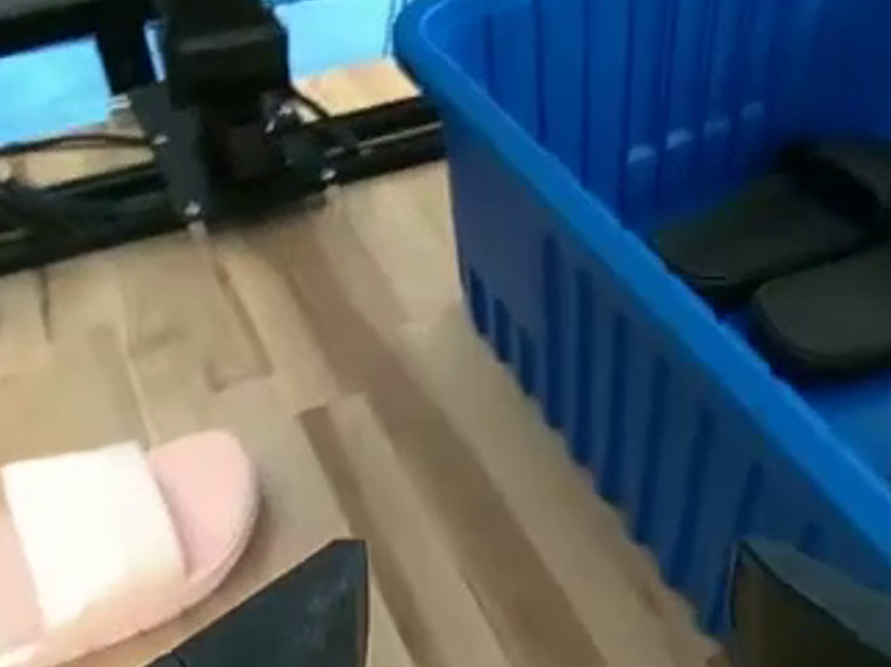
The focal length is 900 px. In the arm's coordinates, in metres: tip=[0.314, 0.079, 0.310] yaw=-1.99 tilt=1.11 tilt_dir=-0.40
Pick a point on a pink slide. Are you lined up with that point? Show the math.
Pink slide: at (117, 532)
Where the gripper would land if lowered vertically: below the image
Gap right in the image: about -0.197 m
Gap up in the image: about 0.199 m
Image right, in the arm's axes = (cos(yaw), sin(yaw)) = (cos(-1.99), sin(-1.99)) = (-0.407, -0.913)
Image up, in the arm's axes = (-sin(yaw), cos(yaw)) = (0.913, -0.407)
Move = gap right * image right + gap up * image up = -0.197 * (-0.407, -0.913) + 0.199 * (0.913, -0.407) = (0.262, 0.099) m
New position = tip + move = (0.314, 0.079) + (0.262, 0.099) = (0.576, 0.178) m
Distance to move = sqrt(0.262^2 + 0.099^2) = 0.280 m
Lined up (within 0.02 m)? 0.280 >= 0.02, so no
